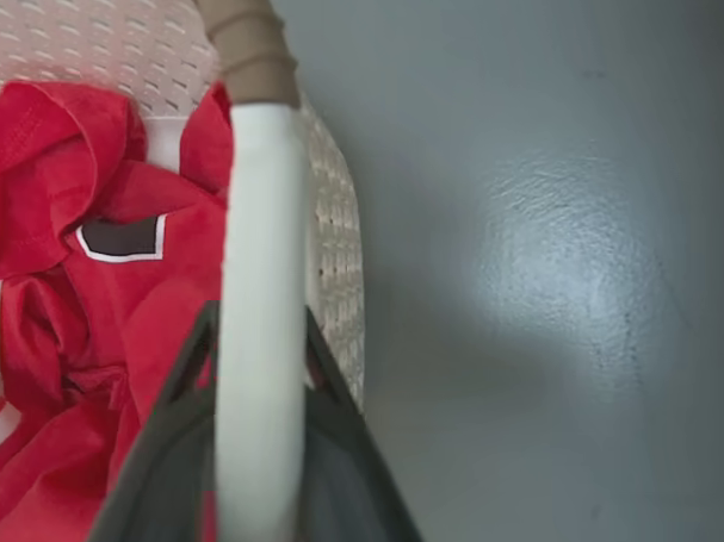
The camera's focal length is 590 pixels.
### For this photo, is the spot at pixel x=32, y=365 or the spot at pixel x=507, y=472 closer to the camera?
Going with the spot at pixel x=32, y=365.

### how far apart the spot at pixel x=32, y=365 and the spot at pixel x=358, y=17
Straight line: 0.183 meters.

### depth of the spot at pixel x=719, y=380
Close to 0.218 meters.

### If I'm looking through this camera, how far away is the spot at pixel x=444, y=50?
Its depth is about 0.227 meters.

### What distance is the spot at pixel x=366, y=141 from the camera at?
Depth: 0.234 meters.

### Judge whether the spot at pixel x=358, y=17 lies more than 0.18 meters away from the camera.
yep

